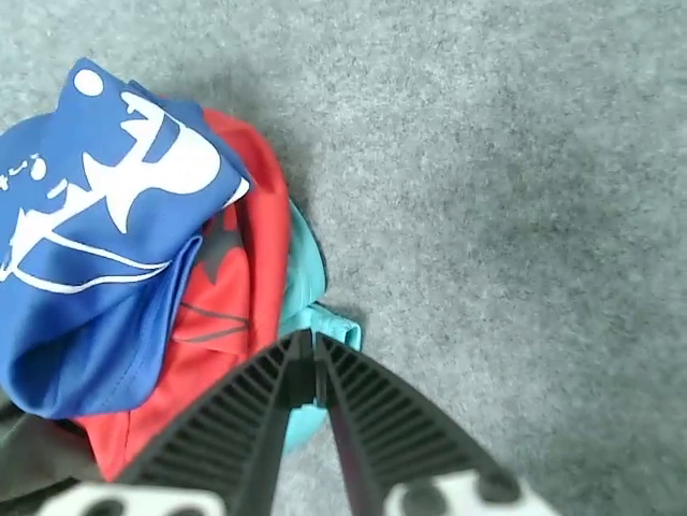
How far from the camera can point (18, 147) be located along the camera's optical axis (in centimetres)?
28.9

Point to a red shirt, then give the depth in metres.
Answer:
(231, 302), 0.244 metres

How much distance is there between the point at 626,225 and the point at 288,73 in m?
0.218

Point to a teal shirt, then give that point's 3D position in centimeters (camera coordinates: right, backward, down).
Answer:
[306, 312], at (-2.0, -28.0, 3.1)

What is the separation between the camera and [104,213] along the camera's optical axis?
20.5cm

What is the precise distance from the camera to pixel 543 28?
28.0cm

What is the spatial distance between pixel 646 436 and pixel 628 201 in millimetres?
120

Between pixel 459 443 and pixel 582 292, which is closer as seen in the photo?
pixel 459 443

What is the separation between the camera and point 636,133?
0.262 metres

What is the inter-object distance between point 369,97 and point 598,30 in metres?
0.133

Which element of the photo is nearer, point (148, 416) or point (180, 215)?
point (180, 215)

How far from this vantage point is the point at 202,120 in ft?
0.820

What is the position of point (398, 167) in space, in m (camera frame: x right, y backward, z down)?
(0.034, -0.289, -0.055)

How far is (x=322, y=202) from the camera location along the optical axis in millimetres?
297

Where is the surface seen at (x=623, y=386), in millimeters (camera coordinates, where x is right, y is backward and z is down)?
(143, -248, 65)

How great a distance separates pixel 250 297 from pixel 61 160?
105 millimetres

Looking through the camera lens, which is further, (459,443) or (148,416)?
(148,416)

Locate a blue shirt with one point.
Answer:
(102, 215)

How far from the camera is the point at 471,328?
26.8 centimetres

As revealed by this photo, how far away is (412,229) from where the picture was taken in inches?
11.12
